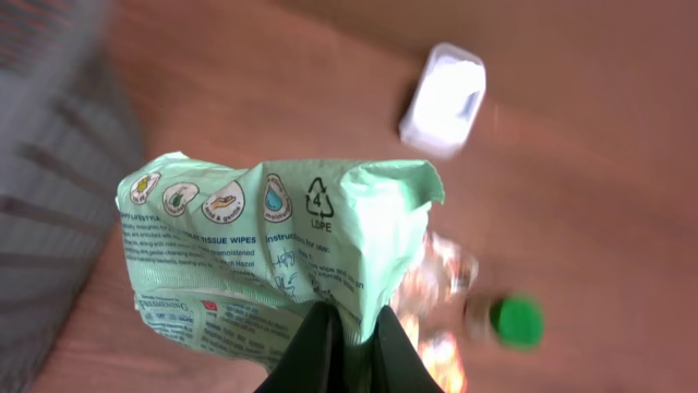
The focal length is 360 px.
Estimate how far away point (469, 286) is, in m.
0.54
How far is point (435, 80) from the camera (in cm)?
50.9
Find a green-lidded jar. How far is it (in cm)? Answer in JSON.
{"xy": [505, 316], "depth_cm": 44.6}
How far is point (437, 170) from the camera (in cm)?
56.8
